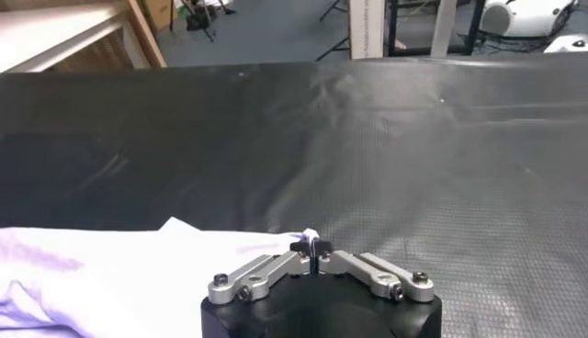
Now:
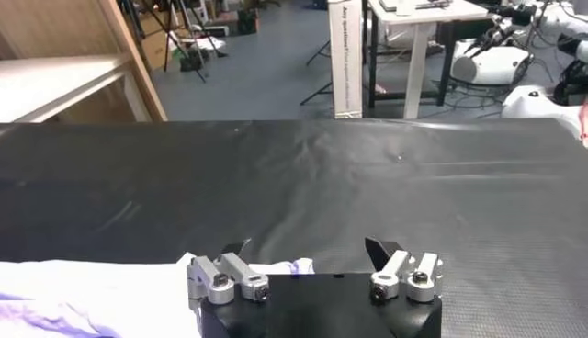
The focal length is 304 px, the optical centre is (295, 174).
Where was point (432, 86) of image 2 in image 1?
[458, 40]
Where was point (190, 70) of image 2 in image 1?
[197, 28]
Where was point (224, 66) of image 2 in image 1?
[232, 23]
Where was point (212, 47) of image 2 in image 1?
[219, 3]
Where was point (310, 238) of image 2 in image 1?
[331, 196]
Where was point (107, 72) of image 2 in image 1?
[103, 21]
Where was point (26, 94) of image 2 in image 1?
[14, 45]
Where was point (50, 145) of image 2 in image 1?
[35, 96]
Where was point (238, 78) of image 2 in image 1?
[247, 36]
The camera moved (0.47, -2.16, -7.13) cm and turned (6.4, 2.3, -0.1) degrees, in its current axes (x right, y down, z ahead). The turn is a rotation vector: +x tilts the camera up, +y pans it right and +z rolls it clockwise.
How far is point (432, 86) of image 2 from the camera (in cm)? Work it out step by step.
In image 1: (458, 40)
Lens distortion: small
Without the rotation = (458, 40) rotated by (-6.4, -2.3, 0.1) degrees = (437, 81)
Disparity in x = 437 - 432 = 5 px, too small to triangulate
Depth by eye ≈ 237.2 cm
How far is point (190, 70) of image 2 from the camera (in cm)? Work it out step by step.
In image 1: (197, 28)
Lens distortion: small
Without the rotation = (197, 28) rotated by (-6.4, -2.3, 0.1) degrees = (188, 66)
Disparity in y = 66 - 70 = -4 px, too small to triangulate
Depth by eye ≈ 353.2 cm
